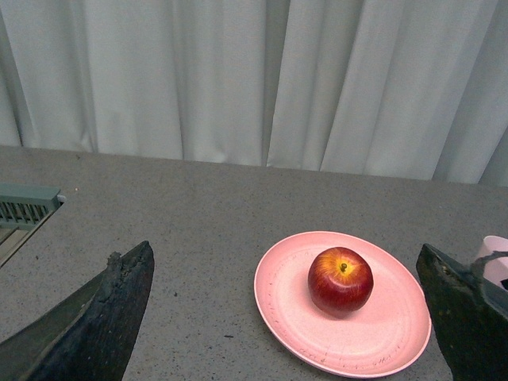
<question>In the real world, how wide is the apple at (x=341, y=281)?
(1) 7.6 centimeters
(2) 3.7 centimeters
(3) 1.8 centimeters
(4) 15.6 centimeters</question>
<answer>1</answer>
<question>How far from the camera would you say the apple at (x=341, y=281) is?
(1) 37.2 centimeters
(2) 193.0 centimeters
(3) 111.5 centimeters
(4) 64.4 centimeters</question>
<answer>1</answer>
